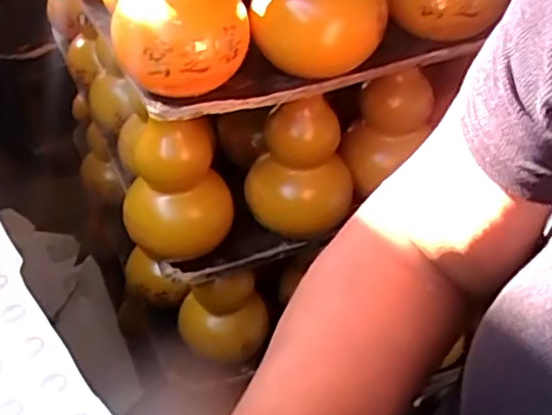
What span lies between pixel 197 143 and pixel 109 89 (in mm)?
238

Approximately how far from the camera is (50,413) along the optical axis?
38.7 cm

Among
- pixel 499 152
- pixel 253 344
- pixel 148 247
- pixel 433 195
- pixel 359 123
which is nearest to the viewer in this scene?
pixel 499 152

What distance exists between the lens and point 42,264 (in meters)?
1.346

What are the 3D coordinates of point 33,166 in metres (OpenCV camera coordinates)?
(-0.540, -0.091, 1.437)

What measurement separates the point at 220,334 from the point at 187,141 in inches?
10.64

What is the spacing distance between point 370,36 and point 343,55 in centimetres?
2.4

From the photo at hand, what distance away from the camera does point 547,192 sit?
0.262 metres

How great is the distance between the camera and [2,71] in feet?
4.279

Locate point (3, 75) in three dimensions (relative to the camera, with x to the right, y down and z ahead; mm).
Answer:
(-555, -268, 1309)

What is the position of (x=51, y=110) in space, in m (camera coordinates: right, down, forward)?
(-0.488, -0.209, 1.405)

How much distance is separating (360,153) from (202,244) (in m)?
0.183

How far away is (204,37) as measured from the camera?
0.479 meters

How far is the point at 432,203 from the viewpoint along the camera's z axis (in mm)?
372

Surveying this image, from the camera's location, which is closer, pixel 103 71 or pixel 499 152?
pixel 499 152

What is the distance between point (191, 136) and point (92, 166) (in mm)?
444

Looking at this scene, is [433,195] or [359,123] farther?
[359,123]

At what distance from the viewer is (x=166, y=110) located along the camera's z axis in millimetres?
497

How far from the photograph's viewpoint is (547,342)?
0.222 m

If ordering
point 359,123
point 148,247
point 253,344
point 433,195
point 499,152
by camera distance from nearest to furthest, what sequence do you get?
1. point 499,152
2. point 433,195
3. point 148,247
4. point 359,123
5. point 253,344

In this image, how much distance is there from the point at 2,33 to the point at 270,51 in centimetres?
96.5

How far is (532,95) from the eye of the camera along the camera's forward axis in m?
0.244
